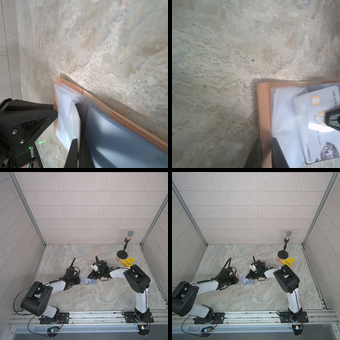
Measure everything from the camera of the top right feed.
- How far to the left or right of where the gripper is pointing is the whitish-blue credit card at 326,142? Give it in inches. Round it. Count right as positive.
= 3
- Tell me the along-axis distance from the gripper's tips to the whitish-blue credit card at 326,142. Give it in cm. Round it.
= 2
